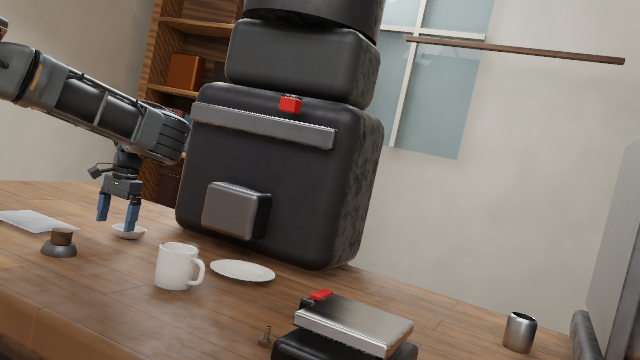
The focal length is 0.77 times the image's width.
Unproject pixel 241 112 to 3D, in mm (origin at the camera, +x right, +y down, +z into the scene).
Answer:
(-233, -200, 1472)

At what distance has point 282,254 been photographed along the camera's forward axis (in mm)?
1442

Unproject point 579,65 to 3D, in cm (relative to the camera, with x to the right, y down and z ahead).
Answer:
(139.5, -61.5, 267.0)

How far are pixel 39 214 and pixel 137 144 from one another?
0.68 m

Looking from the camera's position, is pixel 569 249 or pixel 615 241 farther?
pixel 569 249

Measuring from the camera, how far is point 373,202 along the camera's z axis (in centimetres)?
313.7

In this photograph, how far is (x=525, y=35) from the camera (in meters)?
2.79

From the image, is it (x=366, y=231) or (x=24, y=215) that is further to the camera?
(x=366, y=231)

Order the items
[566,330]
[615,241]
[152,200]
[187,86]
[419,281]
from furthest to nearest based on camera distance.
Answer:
[152,200] → [187,86] → [419,281] → [566,330] → [615,241]

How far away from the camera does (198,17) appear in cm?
329.1

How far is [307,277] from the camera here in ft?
4.57

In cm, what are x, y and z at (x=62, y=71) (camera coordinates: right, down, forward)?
(-41.3, -17.4, 79.8)

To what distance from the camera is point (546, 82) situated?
273.6cm

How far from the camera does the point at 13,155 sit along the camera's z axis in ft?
9.37

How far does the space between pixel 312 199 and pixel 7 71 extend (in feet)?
2.71

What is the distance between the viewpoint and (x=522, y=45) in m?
2.79

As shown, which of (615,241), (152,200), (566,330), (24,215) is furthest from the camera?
(152,200)

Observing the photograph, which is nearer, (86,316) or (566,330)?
(86,316)

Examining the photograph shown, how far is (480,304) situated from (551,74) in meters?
1.35

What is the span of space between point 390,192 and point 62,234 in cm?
221.8

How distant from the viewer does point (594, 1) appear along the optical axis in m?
2.65

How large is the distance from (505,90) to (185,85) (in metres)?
2.02

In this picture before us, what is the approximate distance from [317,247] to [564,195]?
185.3 cm
